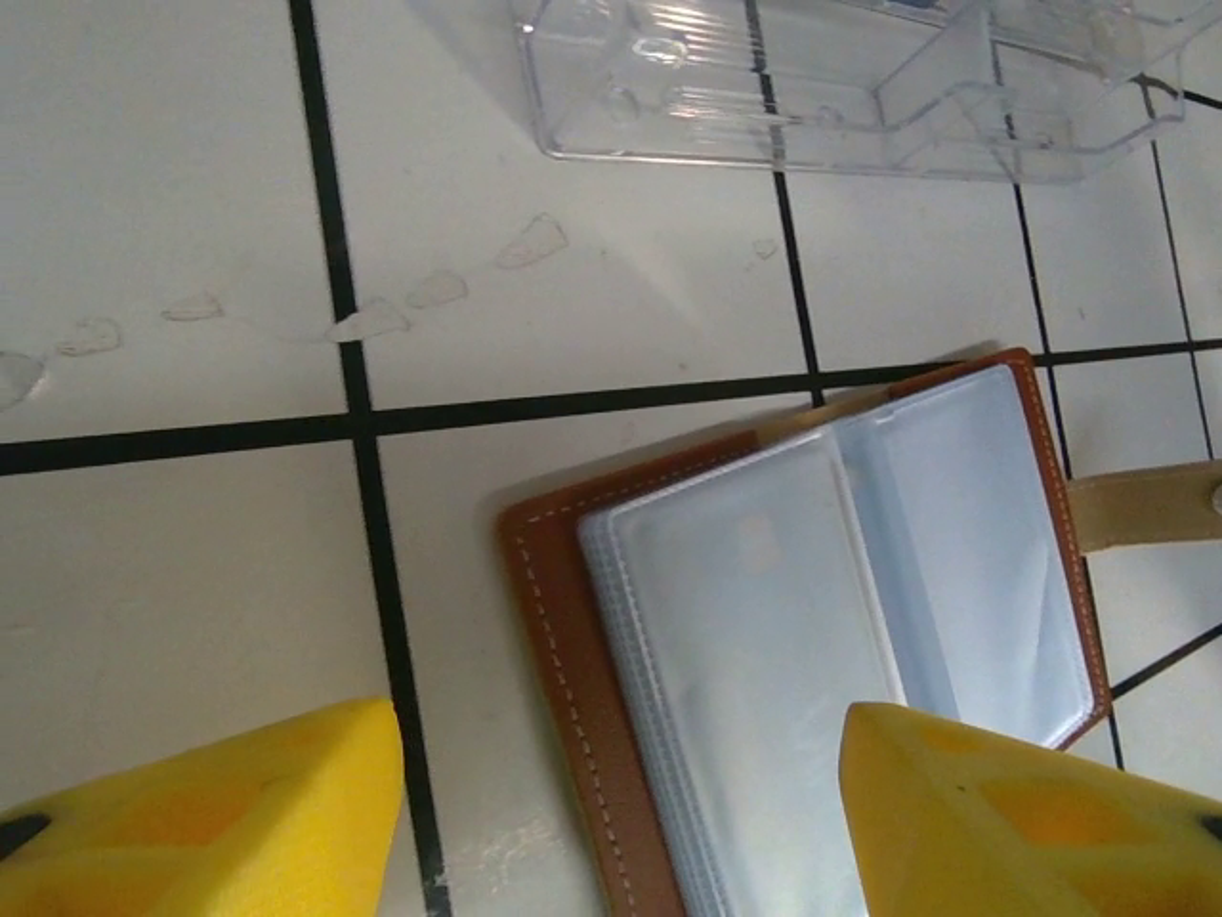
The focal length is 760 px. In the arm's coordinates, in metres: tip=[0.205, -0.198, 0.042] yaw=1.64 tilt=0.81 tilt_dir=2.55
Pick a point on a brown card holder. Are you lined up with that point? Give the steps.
Brown card holder: at (537, 530)
Going straight down, the gripper lands at: (503, 701)
Error right in the image ≈ 0.005 m
Error up in the image ≈ 0.028 m
Image right, in the arm's axes = (cos(yaw), sin(yaw)) = (cos(1.64), sin(1.64)) = (-0.069, 0.998)
Image up, in the arm's axes = (-sin(yaw), cos(yaw)) = (-0.998, -0.069)
Move = error right · image right + error up · image up = 0.005 · (-0.069, 0.998) + 0.028 · (-0.998, -0.069) = (-0.028, 0.003) m
Goal = tip + move = (0.205, -0.198) + (-0.028, 0.003) = (0.177, -0.195) m
Length of the move = √((-0.028)² + 0.003²) = 0.028 m
Lined up (within 0.02 m)? 0.028 ≥ 0.02, so no
